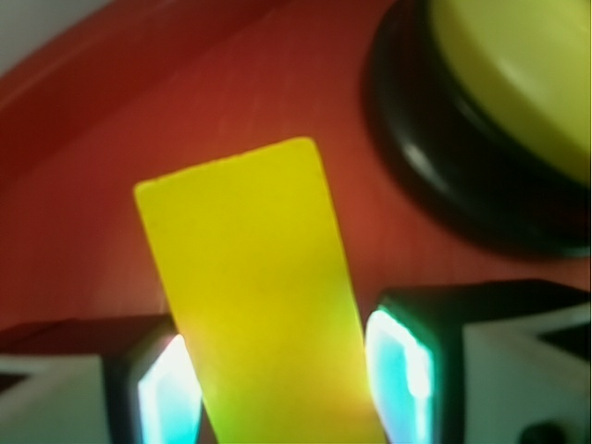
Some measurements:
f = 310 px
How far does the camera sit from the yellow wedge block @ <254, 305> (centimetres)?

5.6 centimetres

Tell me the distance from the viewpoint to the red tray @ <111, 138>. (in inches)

3.0 inches

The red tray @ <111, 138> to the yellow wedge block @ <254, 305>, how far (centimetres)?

5.7 centimetres

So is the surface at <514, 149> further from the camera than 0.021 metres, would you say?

yes

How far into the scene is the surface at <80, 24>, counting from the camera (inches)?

2.7 inches

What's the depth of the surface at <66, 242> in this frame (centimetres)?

6.9 centimetres

